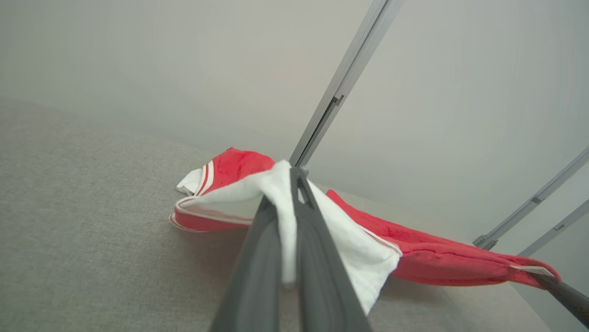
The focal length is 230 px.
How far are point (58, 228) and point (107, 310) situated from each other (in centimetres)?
9.1

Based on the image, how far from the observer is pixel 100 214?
219mm

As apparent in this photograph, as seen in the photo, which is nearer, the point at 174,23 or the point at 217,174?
the point at 217,174

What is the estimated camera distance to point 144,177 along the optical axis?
28.3 cm

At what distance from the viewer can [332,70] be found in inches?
24.03

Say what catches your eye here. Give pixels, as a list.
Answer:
- white cloth (285, 216)

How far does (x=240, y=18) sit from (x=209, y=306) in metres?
0.567

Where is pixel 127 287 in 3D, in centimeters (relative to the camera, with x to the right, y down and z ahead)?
(-13.8, 10.6, 18.1)

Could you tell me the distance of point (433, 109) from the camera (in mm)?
708

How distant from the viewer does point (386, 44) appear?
0.593m

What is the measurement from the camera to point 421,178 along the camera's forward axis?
85.9 centimetres

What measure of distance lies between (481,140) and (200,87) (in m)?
0.948

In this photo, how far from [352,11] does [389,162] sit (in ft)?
1.622

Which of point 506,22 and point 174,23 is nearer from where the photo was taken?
point 174,23

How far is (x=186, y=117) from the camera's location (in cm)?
63.6

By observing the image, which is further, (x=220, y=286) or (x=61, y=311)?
(x=220, y=286)

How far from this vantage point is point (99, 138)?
1.028 ft

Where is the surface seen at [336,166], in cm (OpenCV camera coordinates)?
(15.1, 2.5, 79.4)
